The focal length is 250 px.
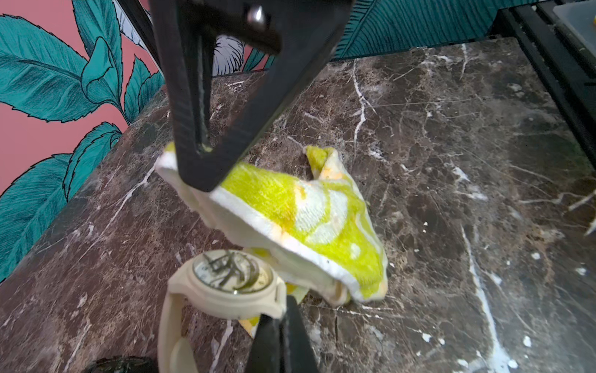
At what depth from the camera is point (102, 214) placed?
0.382 meters

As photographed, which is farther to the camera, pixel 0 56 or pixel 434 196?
pixel 0 56

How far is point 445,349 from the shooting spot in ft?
0.684

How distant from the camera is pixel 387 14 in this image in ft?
1.535

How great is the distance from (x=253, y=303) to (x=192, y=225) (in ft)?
0.914

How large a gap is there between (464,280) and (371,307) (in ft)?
0.269

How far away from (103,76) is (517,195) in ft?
2.335

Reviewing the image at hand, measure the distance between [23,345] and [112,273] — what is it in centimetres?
11.3

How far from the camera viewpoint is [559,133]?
0.942ft

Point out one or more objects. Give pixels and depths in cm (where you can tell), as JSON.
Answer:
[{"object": "yellow-and-white cloth", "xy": [298, 214]}, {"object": "cream watch", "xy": [228, 287], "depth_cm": 8.2}]

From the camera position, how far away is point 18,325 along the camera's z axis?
0.989 feet

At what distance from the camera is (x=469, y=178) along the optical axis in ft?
0.923

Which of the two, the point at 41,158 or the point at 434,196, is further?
the point at 41,158

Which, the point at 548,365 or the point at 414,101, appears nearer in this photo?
the point at 548,365

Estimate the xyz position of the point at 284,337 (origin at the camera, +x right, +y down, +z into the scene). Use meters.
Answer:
(-0.004, 0.041, 0.075)

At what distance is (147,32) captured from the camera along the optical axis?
0.563 meters

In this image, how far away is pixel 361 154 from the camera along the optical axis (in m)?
0.332

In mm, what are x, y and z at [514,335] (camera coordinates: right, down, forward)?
(160, 103, 205)
